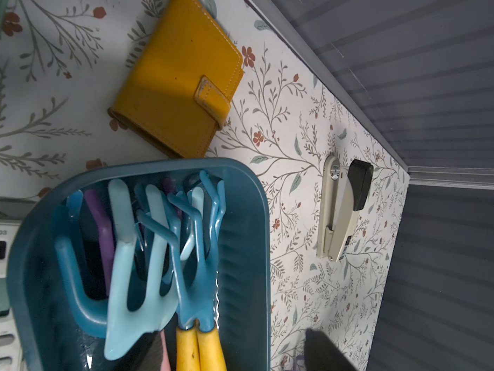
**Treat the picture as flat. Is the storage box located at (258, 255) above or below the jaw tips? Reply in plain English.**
In the picture, the storage box located at (258, 255) is above the jaw tips.

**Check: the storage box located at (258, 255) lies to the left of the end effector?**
No.

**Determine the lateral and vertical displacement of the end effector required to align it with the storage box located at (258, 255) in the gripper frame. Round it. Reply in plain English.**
Go 3 cm to the right and 4 cm down.

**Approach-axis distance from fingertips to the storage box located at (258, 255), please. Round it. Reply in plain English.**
It's 11 cm.

